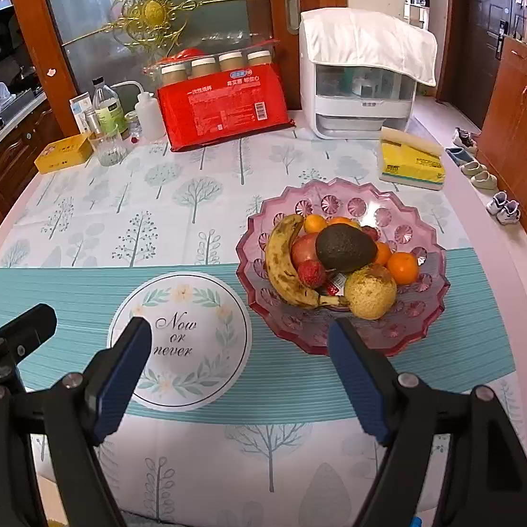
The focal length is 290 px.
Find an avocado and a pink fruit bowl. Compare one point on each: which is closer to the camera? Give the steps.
Avocado: at (346, 247), depth ~ 31.3 cm
Pink fruit bowl: at (419, 335), depth ~ 25.5 cm
Compare the depths: 25.5 < 31.3
Answer: pink fruit bowl
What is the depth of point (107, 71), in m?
0.678
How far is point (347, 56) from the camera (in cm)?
43.6
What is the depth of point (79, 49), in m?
0.609
